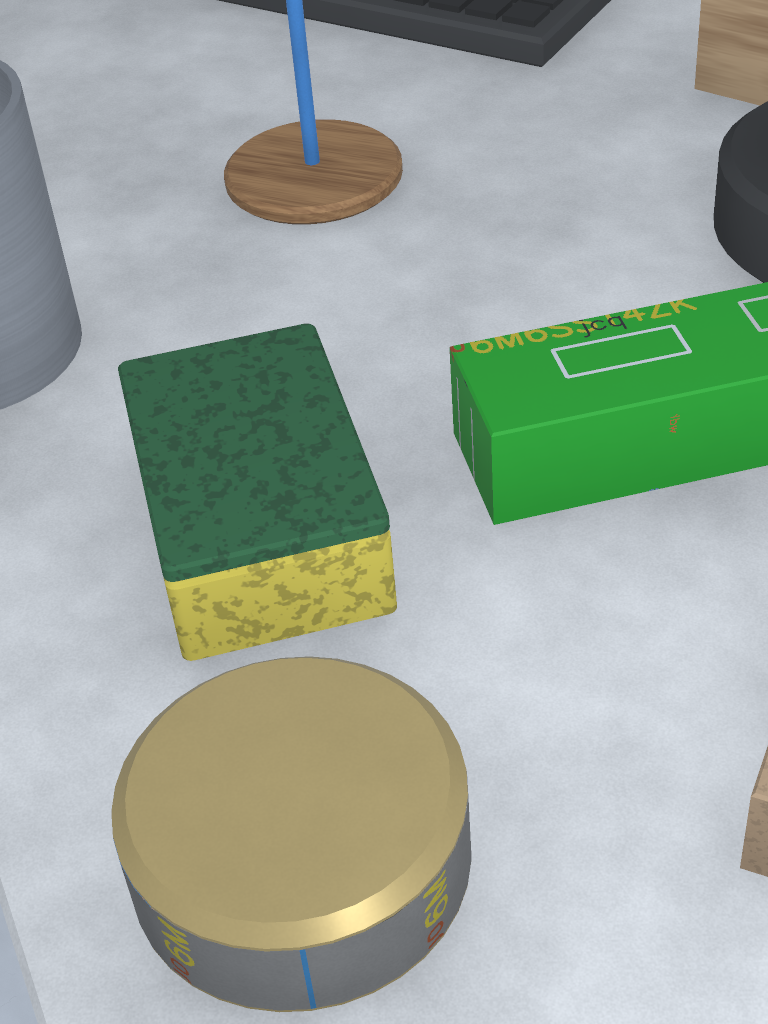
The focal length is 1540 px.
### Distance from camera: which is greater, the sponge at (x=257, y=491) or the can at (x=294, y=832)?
In terms of distance to the camera, between the sponge at (x=257, y=491) and the can at (x=294, y=832) the larger belongs to the sponge.

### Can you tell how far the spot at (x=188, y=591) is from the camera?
The camera is separated from the spot at (x=188, y=591) by 42.0 centimetres.

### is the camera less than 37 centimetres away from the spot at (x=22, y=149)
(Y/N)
N

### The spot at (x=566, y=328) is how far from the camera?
The spot at (x=566, y=328) has a depth from the camera of 48.3 centimetres.

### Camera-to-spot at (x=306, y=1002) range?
The scene depth at the spot at (x=306, y=1002) is 35.1 centimetres.

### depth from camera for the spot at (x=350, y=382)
Looking through the camera, the spot at (x=350, y=382) is about 53.1 centimetres away.

